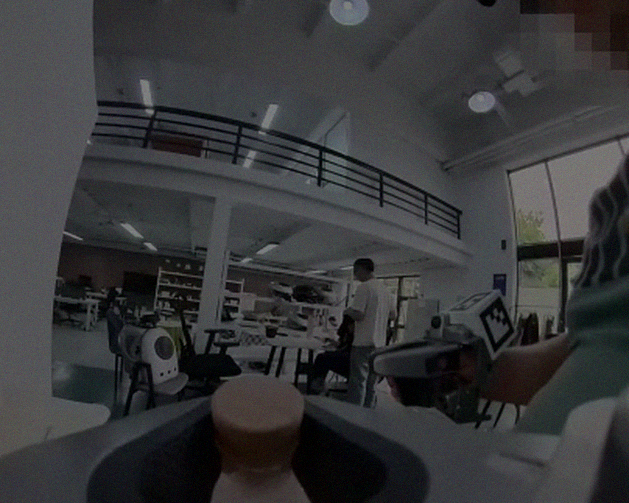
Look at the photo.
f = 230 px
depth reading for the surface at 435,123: 5.48 m
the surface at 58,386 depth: 1.24 m
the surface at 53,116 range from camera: 0.49 m
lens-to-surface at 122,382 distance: 1.79 m
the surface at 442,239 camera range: 5.02 m
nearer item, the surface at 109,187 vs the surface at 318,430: the surface at 318,430
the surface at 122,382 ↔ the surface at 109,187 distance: 2.73 m
